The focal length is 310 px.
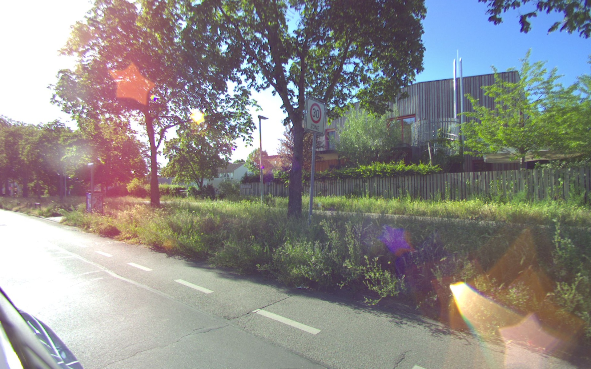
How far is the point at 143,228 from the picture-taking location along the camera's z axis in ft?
31.0

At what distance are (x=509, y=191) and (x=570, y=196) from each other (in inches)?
74.9

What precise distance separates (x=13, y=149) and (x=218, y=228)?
3364 centimetres

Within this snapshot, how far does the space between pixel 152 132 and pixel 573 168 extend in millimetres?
18256

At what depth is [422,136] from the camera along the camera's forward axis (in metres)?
21.7

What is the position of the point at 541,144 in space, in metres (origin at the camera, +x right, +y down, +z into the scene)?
(9.73, -1.46, 11.91)

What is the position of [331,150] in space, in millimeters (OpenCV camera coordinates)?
(2991, -2346, 22299)

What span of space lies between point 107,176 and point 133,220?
145 feet

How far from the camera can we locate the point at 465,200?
1263cm

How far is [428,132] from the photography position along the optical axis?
2148 cm

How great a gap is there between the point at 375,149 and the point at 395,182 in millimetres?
3185

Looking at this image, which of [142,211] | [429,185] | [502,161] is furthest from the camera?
[502,161]

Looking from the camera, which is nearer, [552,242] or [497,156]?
[552,242]

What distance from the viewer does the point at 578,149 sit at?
11884 mm

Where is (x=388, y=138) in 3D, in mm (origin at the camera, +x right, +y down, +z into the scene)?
(6119, -2749, 19173)

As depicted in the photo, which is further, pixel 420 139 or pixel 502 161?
pixel 420 139

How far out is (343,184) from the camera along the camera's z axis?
18.4 m

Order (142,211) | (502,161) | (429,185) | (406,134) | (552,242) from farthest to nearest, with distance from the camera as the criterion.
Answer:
(406,134) → (502,161) → (429,185) → (142,211) → (552,242)

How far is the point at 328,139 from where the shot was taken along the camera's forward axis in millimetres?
20371

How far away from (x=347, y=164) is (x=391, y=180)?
5.46m

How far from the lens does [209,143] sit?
99.0 ft

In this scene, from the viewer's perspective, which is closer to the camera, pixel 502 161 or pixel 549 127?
pixel 549 127

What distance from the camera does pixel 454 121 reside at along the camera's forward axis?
1851 centimetres
